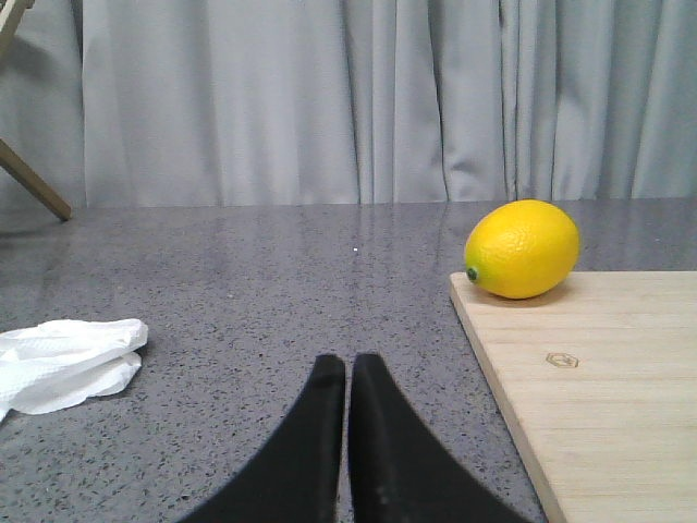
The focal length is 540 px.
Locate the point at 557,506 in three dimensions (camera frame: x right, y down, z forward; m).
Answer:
(0.080, 0.102, 0.208)

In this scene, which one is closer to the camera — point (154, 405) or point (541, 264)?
point (154, 405)

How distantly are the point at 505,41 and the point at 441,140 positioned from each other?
144 mm

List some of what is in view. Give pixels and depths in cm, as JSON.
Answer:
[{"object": "crumpled tissue", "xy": [65, 363], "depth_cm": 31.1}]

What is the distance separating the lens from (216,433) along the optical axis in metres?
0.277

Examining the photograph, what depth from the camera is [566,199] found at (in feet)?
2.449

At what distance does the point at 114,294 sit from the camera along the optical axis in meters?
0.450

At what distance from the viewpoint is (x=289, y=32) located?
671mm

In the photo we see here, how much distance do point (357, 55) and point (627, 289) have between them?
45.3 centimetres

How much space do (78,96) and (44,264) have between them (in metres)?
0.266

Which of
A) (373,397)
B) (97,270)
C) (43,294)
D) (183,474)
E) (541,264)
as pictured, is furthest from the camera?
(97,270)

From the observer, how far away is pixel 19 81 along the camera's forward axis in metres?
0.674

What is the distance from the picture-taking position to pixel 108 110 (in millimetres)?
686

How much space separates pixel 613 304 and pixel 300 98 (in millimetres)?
466

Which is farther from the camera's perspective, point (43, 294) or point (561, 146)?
point (561, 146)

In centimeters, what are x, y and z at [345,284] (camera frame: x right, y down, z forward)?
(-0.3, 3.9, 46.3)

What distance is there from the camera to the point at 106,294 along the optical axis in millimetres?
451

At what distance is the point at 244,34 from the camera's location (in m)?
0.699
